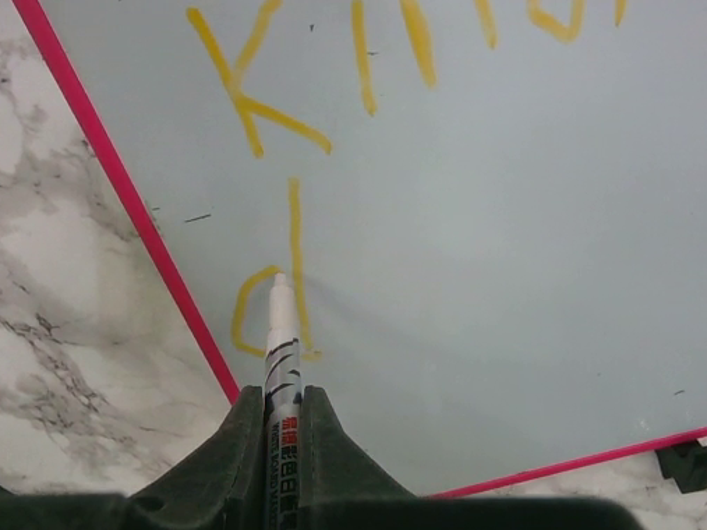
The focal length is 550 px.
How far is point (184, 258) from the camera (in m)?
0.187
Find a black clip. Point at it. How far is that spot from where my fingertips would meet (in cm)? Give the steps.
Where the fingertips would meet: pixel (289, 402), depth ≈ 14.9 cm
Black clip: pixel (690, 462), depth ≈ 24.9 cm
Ahead = object depth - fingertip depth = 24.9 - 14.9 = 10.0 cm
Right of the fingertips ≈ 18.1 cm
Down from the fingertips ≈ 4.2 cm
Distance = √(ahead² + right² + down²) = √(10.0² + 18.1² + 4.2²) = 21.1 cm
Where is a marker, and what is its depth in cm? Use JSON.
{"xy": [282, 430], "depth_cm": 12.3}
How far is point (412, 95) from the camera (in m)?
0.160
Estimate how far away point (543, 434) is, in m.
0.251
